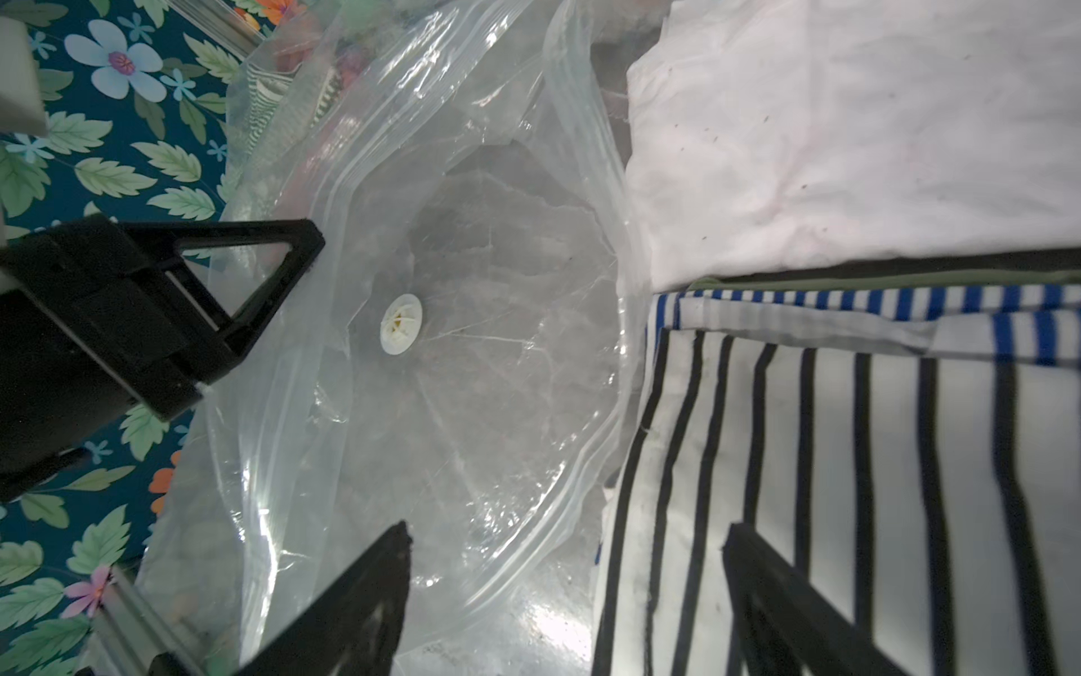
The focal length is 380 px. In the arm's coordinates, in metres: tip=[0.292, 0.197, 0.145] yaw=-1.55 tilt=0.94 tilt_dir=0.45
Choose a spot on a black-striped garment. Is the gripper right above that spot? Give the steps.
Black-striped garment: at (848, 498)
Spot straight below the gripper: (650, 522)
Error right in the picture ~ 0.072 m
Error up in the picture ~ 0.011 m
Picture right, in the arm's axes = (cos(yaw), sin(yaw)) = (cos(-1.55), sin(-1.55)) = (0.021, -1.000)
Picture up, in the arm's axes = (-sin(yaw), cos(yaw)) = (1.000, 0.021)
Move = error right * picture right + error up * picture up = 0.072 * (0.021, -1.000) + 0.011 * (1.000, 0.021) = (0.013, -0.072) m
New position = tip + move = (0.292, 0.197) + (0.013, -0.072) = (0.305, 0.125) m
Distance to move = sqrt(0.013**2 + (-0.072)**2) = 0.073 m
Lined up (within 0.02 m)? 0.073 >= 0.02, so no
